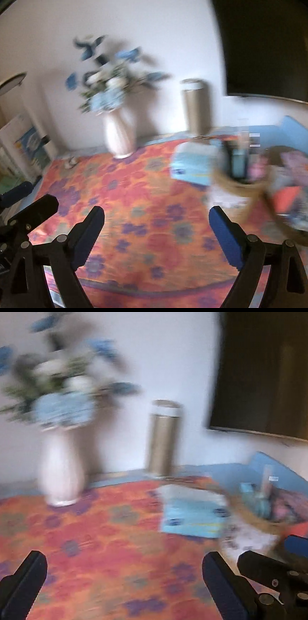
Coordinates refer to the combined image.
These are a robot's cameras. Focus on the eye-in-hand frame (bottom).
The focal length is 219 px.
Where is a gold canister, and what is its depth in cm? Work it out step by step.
Location: (162, 438)
Endpoints: (149, 436), (176, 440)
Apparent span = sqrt((176 - 149)^2 + (440 - 436)^2) = 27 px
Real span: about 7.0 cm
Distance = focal length * real span / apparent span = 219 * 7.0 / 27 = 56.8 cm
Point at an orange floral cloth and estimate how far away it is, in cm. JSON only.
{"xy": [89, 576], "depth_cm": 30.5}
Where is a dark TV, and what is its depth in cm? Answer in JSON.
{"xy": [274, 381], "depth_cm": 45.9}
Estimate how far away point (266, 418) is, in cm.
52.4
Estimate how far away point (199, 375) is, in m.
0.50
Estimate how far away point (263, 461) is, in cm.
66.2
